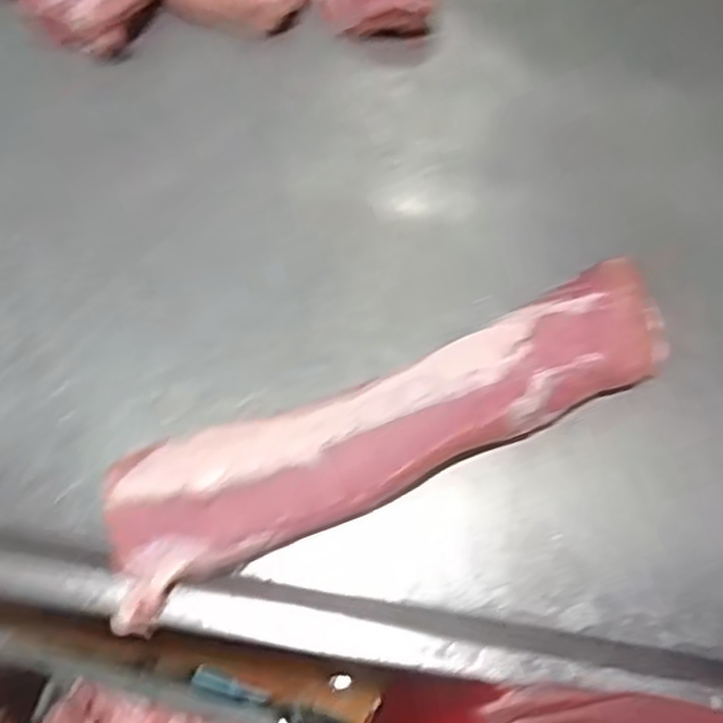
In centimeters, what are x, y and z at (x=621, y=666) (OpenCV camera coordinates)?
(20.9, 24.5, 62.1)

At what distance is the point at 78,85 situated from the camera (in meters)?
0.82

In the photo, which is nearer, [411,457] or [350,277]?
[411,457]

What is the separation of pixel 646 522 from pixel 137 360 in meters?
0.48

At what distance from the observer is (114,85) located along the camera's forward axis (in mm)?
820

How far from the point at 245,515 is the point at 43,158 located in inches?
16.77

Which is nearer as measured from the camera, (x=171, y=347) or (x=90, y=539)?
(x=90, y=539)

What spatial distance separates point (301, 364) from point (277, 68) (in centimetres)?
34.4

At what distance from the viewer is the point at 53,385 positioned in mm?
740

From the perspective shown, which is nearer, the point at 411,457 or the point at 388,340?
the point at 411,457

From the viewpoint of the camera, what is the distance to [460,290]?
2.586 feet

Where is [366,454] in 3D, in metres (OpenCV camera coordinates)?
(0.005, 0.078, 0.655)

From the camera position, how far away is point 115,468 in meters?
0.66

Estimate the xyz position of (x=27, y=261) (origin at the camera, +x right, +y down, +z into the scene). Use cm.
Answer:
(-31.9, -9.5, 78.4)

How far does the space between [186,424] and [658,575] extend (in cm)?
43.2

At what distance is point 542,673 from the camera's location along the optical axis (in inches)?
23.84

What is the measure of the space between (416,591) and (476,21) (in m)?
0.66

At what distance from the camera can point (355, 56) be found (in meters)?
0.91

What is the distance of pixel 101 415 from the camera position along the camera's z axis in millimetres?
727

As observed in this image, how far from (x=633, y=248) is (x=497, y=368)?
0.799ft

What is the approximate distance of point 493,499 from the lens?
0.71m

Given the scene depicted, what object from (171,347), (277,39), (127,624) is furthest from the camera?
(277,39)

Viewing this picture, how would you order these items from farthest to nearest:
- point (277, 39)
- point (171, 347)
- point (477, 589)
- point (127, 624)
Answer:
point (277, 39) → point (171, 347) → point (477, 589) → point (127, 624)
